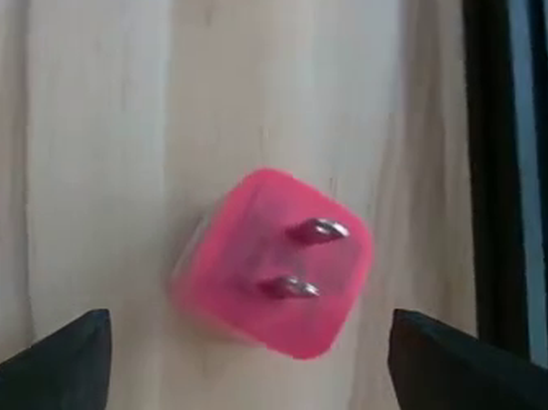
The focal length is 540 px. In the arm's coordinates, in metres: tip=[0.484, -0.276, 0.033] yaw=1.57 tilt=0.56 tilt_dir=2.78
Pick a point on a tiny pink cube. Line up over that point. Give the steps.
Tiny pink cube: at (267, 267)
Going straight down, the gripper lands at: (264, 336)
Offset right in the image ≈ -0.001 m
Offset up in the image ≈ 0.014 m
Image right, in the arm's axes = (cos(yaw), sin(yaw)) = (cos(1.57), sin(1.57)) = (0.001, 1.000)
Image up, in the arm's axes = (-sin(yaw), cos(yaw)) = (-1.000, 0.001)
Move = offset right × image right + offset up × image up = -0.001 × (0.001, 1.000) + 0.014 × (-1.000, 0.001) = (-0.014, -0.001) m
Goal = tip + move = (0.484, -0.276) + (-0.014, -0.001) = (0.470, -0.277) m
Distance to move = √((-0.014)² + (-0.001)²) = 0.014 m
Lined up before the move (within 0.02 m)? 0.014 < 0.02, so yes
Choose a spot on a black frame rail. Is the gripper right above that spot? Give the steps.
Black frame rail: at (501, 151)
Going straight down, the gripper lands at: (264, 336)
Offset right in the image ≈ 0.081 m
Offset up in the image ≈ 0.054 m
Image right, in the arm's axes = (cos(yaw), sin(yaw)) = (cos(1.57), sin(1.57)) = (0.001, 1.000)
Image up, in the arm's axes = (-sin(yaw), cos(yaw)) = (-1.000, 0.001)
Move = offset right × image right + offset up × image up = 0.081 × (0.001, 1.000) + 0.054 × (-1.000, 0.001) = (-0.054, 0.081) m
Goal = tip + move = (0.484, -0.276) + (-0.054, 0.081) = (0.430, -0.195) m
Distance to move = √((-0.054)² + 0.081²) = 0.097 m
Lined up (within 0.02 m)? 0.097 ≥ 0.02, so no
